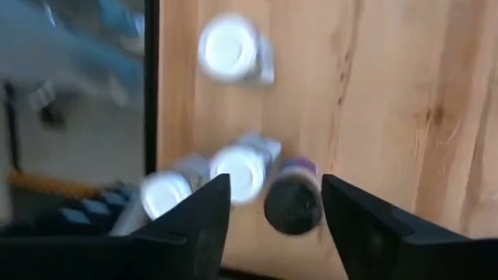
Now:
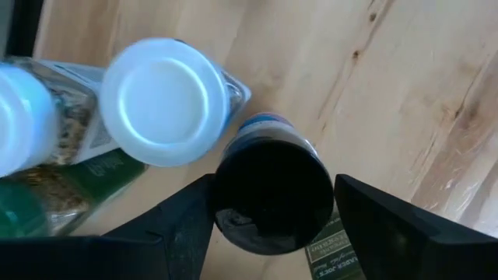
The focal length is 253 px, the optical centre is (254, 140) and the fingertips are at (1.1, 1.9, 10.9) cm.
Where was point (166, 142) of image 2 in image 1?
[240, 194]
